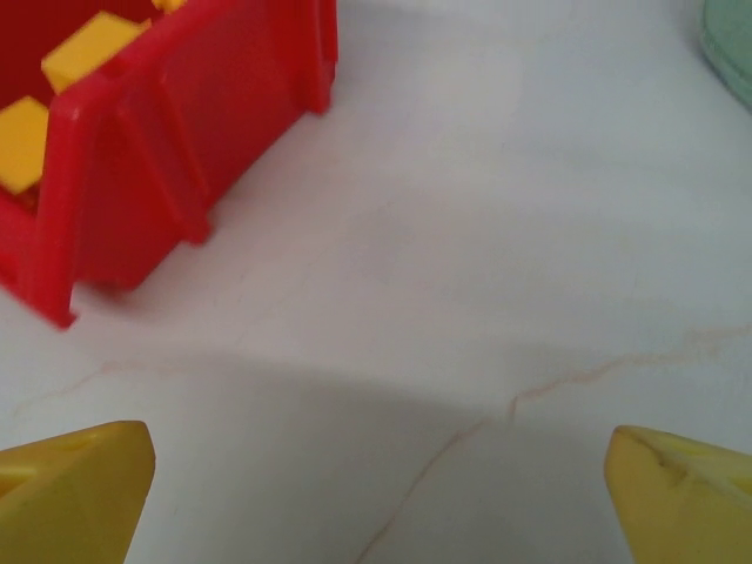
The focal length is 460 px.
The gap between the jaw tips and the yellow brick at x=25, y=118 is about 17.8 centimeters.
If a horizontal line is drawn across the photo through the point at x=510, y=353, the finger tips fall below it.
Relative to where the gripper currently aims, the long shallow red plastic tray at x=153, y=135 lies 6.7 centimeters left and 5.0 centimeters up.
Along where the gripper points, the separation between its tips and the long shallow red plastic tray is 7.1 centimeters.
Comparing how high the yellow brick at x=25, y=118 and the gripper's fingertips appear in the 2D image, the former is higher.
